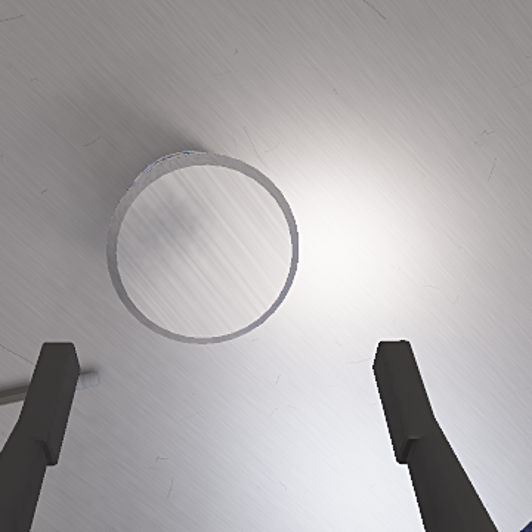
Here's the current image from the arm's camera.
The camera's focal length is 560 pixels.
the can observed depth (m): 0.211
the can left-right offset from the fingertips (m; positive means right): -0.008
